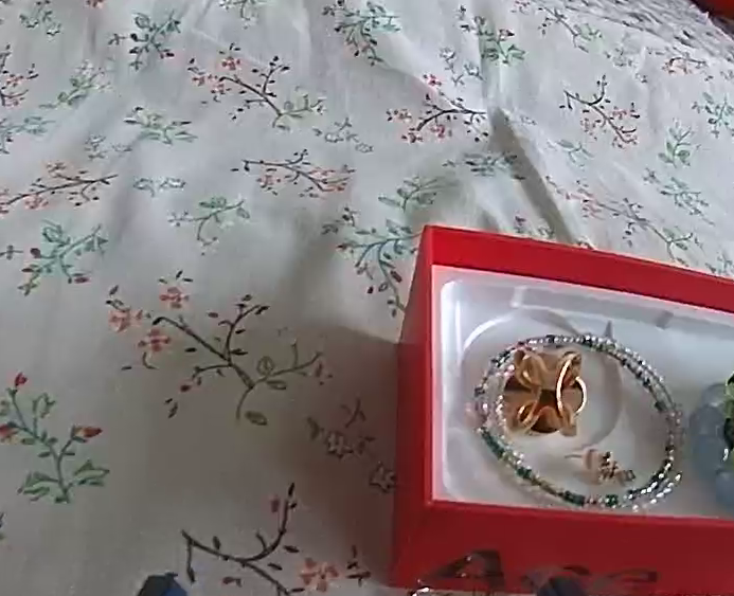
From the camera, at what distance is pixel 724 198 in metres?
0.373

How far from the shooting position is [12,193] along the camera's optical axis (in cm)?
26.1

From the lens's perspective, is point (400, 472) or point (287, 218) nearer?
point (400, 472)

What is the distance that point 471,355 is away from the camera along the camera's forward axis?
18.7 centimetres

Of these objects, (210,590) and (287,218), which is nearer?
(210,590)

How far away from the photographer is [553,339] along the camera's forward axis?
7.64 inches

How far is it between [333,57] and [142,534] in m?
0.295

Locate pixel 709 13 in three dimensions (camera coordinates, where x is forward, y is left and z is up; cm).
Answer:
(71.6, -43.9, 39.5)

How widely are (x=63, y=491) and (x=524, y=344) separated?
14.4 cm

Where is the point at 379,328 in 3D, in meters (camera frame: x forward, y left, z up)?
(0.231, -0.004, -0.011)

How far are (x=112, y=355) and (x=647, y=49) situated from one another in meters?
0.406

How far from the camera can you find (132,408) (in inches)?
7.65

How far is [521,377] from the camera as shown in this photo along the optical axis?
179 mm

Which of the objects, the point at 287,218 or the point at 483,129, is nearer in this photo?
the point at 287,218

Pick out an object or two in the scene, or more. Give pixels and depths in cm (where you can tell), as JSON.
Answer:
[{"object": "thin bead bracelet", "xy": [598, 490]}, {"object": "red box", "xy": [651, 548], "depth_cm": 14.5}, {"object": "bed", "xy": [69, 289], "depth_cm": 22.3}, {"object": "gold ring", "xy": [540, 395]}]

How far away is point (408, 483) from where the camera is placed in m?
0.162

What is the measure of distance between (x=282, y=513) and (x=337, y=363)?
0.057m

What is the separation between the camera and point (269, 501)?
178 millimetres
